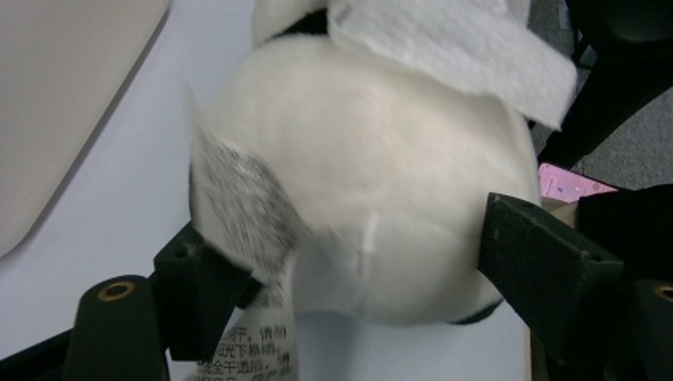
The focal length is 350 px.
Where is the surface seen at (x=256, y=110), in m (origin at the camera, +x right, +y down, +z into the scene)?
(-0.024, -0.024, 0.104)

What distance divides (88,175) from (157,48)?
0.359ft

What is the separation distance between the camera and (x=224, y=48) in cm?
26.5

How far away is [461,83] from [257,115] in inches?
2.60

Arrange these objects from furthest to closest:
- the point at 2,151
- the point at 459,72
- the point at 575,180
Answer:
the point at 575,180 → the point at 2,151 → the point at 459,72

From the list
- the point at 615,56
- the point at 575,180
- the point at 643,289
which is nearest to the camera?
the point at 643,289

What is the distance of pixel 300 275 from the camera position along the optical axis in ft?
0.30

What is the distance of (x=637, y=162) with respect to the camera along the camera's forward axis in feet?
3.35

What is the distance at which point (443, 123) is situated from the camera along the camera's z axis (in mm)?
112

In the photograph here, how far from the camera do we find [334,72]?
0.12 metres

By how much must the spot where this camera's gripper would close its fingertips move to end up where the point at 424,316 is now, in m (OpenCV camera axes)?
(0.020, 0.035, 0.003)

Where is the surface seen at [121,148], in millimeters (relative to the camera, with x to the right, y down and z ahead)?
(-147, -29, 233)

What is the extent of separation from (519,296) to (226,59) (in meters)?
0.26

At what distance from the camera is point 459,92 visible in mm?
114

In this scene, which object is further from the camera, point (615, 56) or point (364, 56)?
point (615, 56)

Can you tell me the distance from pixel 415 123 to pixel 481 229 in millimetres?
39

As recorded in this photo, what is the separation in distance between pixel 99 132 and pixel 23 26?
0.267 ft

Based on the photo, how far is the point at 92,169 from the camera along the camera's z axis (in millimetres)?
227

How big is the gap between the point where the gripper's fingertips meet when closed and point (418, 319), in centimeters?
4.1

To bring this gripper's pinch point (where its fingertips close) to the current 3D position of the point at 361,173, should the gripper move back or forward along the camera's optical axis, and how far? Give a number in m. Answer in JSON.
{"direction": "back", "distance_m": 0.018}

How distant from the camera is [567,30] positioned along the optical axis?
120.3 cm

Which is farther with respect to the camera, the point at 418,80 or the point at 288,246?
the point at 418,80

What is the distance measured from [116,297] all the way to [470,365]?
0.641 feet

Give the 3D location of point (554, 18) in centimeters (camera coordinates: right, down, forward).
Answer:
(78.0, -61.8, 122.1)

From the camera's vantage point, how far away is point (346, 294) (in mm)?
95

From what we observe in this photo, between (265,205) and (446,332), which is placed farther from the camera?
(446,332)

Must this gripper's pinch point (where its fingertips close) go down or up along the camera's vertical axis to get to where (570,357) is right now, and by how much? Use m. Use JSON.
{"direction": "down", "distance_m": 0.026}
